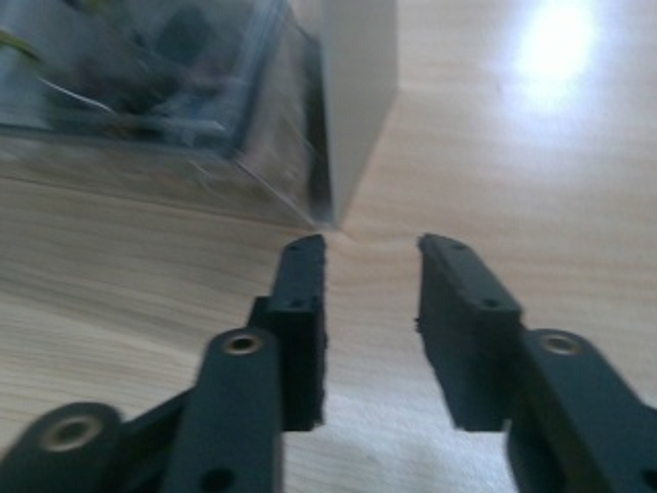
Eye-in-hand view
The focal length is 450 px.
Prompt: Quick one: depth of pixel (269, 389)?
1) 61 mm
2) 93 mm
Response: 1

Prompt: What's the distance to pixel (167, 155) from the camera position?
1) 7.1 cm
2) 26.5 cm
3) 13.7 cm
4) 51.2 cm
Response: 3

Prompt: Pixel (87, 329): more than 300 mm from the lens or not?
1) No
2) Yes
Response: 1

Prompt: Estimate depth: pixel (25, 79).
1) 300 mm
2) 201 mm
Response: 2

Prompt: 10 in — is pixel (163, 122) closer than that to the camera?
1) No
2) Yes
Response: 2

